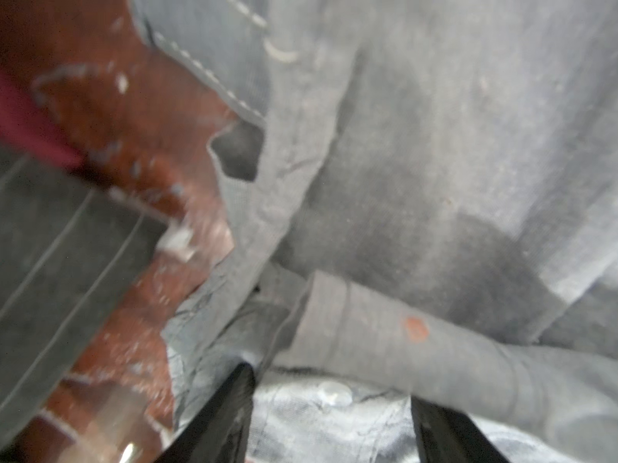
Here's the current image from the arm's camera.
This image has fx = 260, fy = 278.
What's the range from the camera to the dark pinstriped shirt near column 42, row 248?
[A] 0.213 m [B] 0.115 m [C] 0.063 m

[C]

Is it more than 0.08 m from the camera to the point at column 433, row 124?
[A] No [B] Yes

[A]

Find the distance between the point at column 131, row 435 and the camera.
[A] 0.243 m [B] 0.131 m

[B]

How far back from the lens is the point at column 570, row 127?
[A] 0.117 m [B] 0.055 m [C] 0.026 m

[B]

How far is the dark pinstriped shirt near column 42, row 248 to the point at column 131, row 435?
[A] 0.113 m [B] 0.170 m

[A]

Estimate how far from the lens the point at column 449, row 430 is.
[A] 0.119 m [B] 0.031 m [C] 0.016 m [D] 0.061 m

[D]

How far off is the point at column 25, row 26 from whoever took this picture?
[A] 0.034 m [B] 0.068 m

[B]

